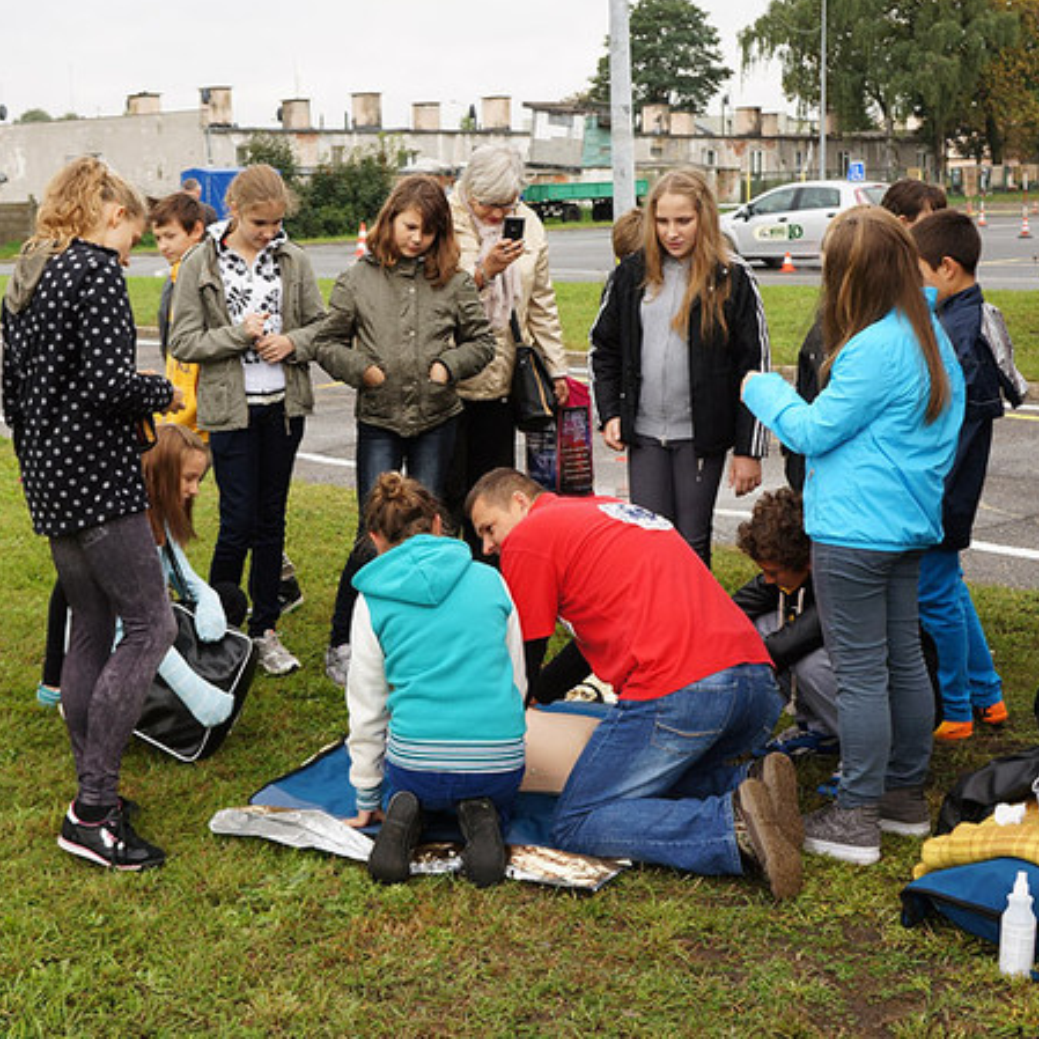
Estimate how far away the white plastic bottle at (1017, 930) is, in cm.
337.1
